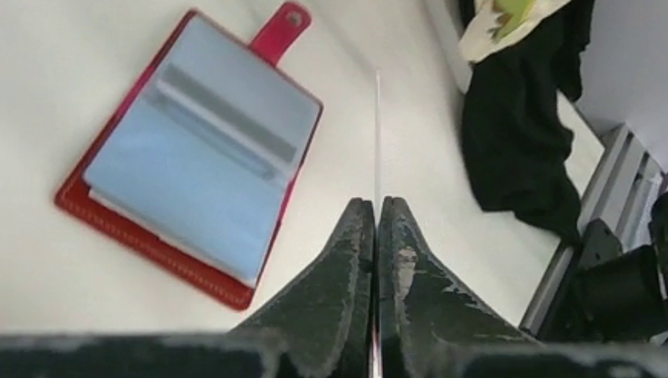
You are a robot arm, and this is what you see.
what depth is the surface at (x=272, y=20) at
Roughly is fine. About 0.42 meters.
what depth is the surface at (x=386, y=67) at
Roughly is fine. About 0.51 meters.
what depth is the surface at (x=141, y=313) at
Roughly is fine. About 0.31 meters.
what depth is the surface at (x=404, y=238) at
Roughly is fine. About 0.12 meters.
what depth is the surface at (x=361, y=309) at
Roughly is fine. About 0.09 meters.
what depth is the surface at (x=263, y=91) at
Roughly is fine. About 0.39 meters.
